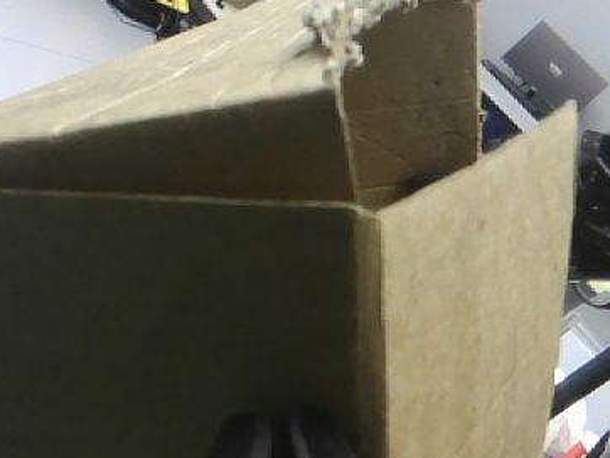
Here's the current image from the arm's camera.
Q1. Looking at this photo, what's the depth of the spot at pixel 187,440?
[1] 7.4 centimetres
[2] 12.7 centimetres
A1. [2]

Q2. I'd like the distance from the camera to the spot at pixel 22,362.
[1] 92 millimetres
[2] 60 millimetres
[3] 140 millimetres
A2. [3]

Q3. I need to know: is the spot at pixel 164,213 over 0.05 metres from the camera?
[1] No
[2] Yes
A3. [2]

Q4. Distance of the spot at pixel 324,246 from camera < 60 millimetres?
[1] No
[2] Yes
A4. [1]

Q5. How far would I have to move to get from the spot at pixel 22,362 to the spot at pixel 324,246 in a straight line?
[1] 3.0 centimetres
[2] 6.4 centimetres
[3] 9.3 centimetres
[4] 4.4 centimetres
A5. [2]

